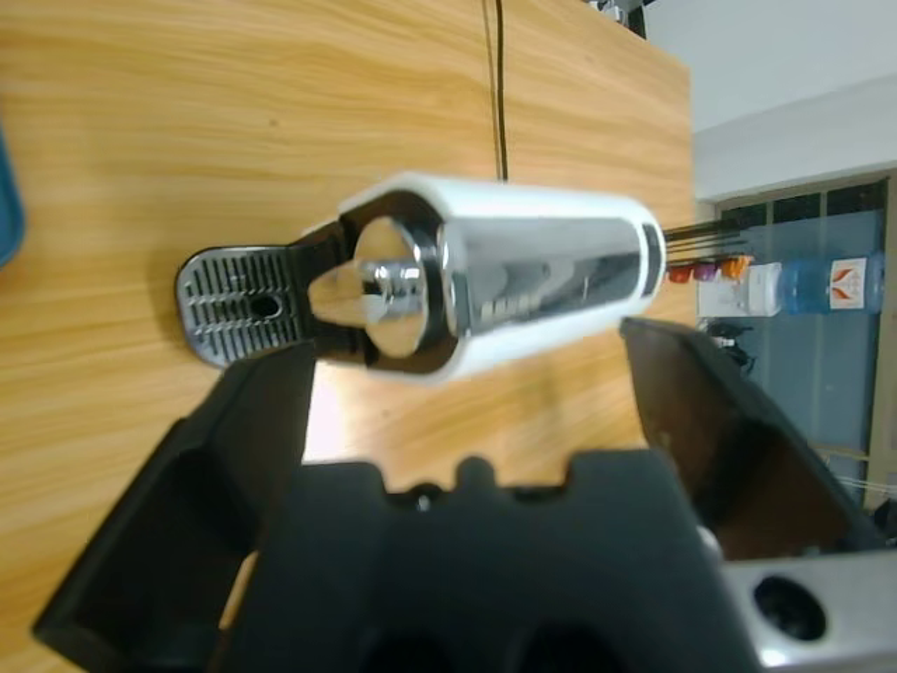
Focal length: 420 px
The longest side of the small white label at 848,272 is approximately 224 millimetres.
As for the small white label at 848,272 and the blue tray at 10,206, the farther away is the small white label.
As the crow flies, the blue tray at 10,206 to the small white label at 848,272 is 2713 millimetres.
